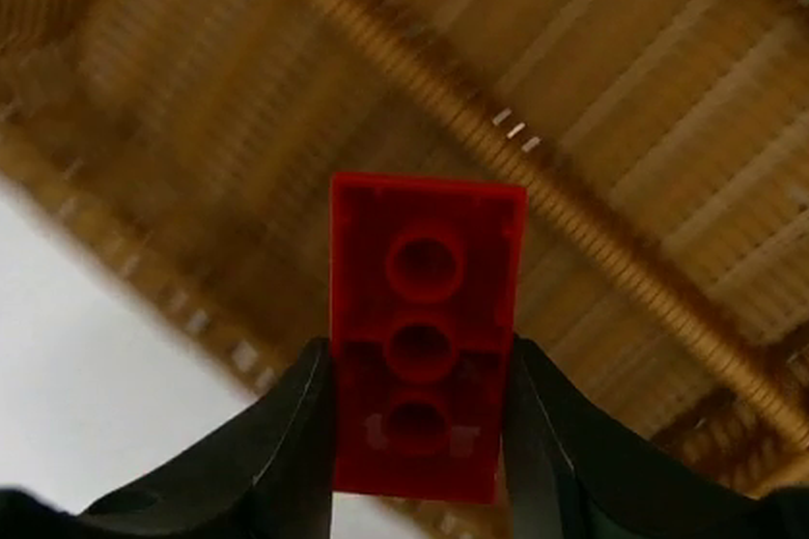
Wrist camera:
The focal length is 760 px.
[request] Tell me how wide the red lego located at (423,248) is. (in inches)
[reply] 1.2 in.
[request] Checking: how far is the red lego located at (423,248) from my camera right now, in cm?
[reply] 12.8 cm.
